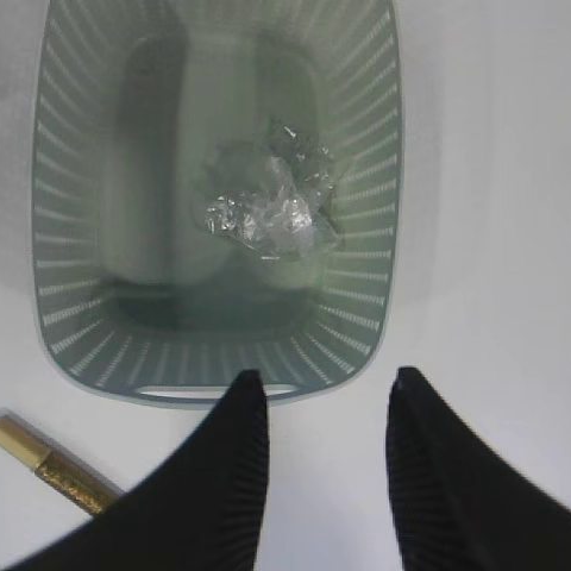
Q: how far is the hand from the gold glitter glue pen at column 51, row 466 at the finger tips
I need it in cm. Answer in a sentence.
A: The distance separating the gold glitter glue pen at column 51, row 466 from the fingertips is 24.9 cm.
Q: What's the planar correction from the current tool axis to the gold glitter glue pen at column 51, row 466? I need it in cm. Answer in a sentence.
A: To line the gripper up with the gold glitter glue pen at column 51, row 466 in its own frame, it should move 14.0 cm to the left and 15.0 cm down.
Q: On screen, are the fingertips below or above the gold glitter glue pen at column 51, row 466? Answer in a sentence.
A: The fingertips appear above the gold glitter glue pen at column 51, row 466 in the image.
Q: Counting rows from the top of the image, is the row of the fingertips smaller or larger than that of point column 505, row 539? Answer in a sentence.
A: The row number is smaller for the fingertips.
